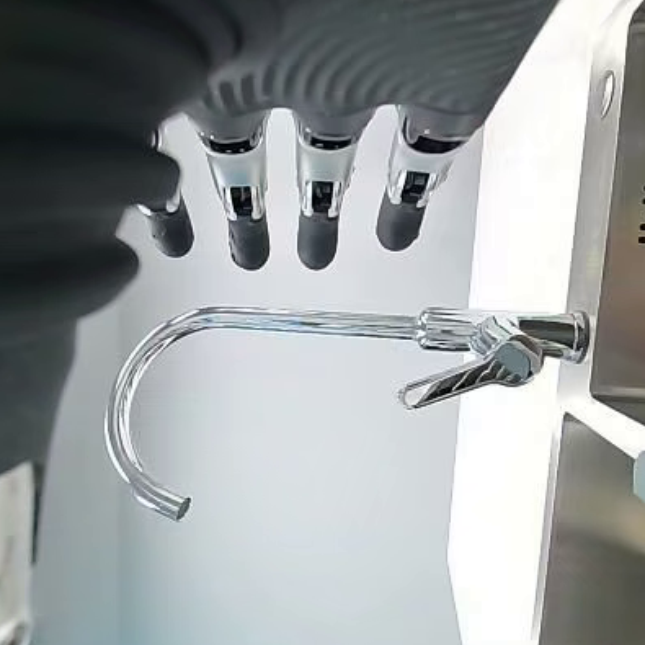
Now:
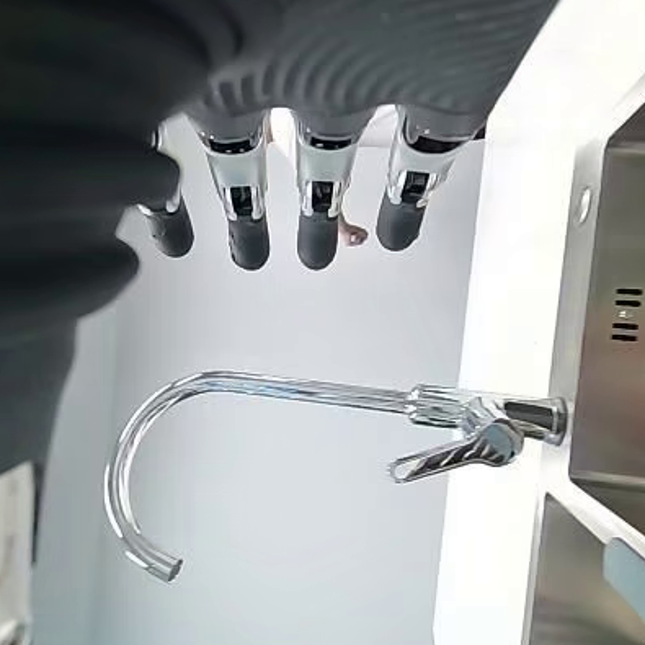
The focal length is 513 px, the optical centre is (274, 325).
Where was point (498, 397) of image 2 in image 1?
[513, 315]
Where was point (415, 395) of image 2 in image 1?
[424, 319]
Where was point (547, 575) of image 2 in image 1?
[567, 498]
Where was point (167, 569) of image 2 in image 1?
[174, 507]
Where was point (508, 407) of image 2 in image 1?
[523, 325]
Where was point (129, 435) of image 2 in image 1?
[126, 377]
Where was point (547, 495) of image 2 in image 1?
[567, 415]
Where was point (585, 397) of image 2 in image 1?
[609, 309]
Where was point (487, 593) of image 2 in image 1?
[503, 519]
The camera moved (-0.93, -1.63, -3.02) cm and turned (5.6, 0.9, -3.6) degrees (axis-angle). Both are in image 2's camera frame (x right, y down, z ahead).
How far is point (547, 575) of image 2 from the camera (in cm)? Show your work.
Match in image 1: (567, 498)
Lens distortion: small
With the camera's turn undone = (567, 498) rotated by (-5.6, -0.9, 3.6) degrees = (555, 573)
Parallax in x = 555 - 547 = 8 px, too small to triangulate
Depth by eye ≈ 50.8 cm
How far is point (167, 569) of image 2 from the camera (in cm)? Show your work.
Match in image 1: (174, 507)
Lens distortion: small
With the camera's turn undone = (174, 507) rotated by (-5.6, -0.9, 3.6) degrees = (148, 559)
Parallax in x = 148 - 167 = -19 px
Pixels from centre = 148 - 274 = -126 px
Depth = (focal length * move right - pixels from centre * move ahead) / parallax = (513 * (-0.93) - (-126) * (-3.02)) / (-19) = (-477.09 - 380.52) / (-19) = -857.61 / (-19) = 45.1 cm
